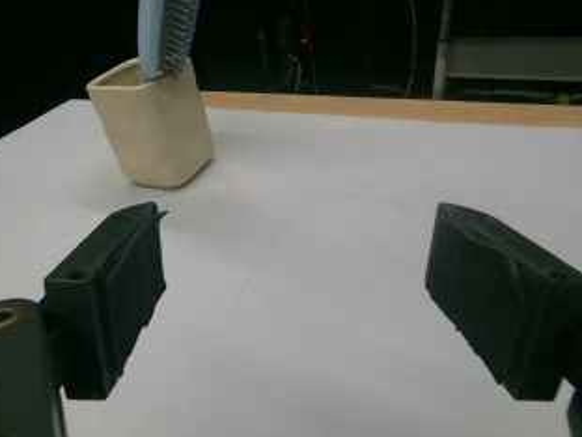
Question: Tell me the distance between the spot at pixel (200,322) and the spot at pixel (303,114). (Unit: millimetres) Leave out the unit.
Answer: 312

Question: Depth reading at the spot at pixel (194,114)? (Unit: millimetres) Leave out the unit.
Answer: 383

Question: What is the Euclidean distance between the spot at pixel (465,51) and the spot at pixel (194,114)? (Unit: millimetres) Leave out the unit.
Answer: 1482

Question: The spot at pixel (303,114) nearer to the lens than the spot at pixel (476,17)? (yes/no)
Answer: yes

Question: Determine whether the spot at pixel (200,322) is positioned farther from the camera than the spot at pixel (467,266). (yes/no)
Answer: yes

